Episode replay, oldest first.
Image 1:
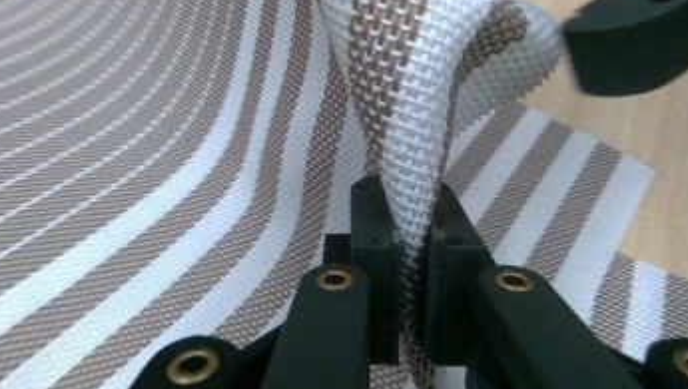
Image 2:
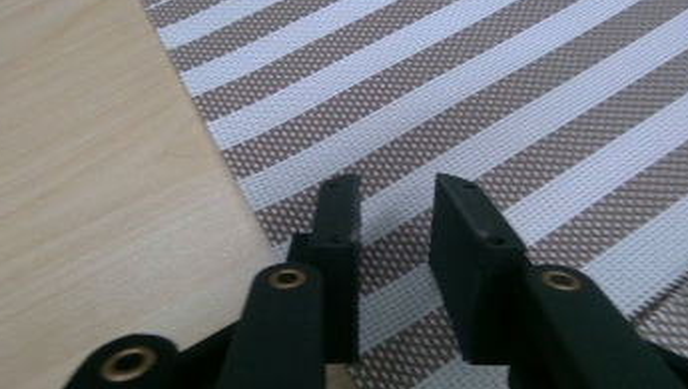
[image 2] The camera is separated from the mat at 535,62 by 5.3 inches.
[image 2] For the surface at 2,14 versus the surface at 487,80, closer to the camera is the surface at 487,80.
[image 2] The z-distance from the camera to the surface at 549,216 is 4.5 inches.
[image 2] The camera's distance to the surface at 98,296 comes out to 4.5 inches.
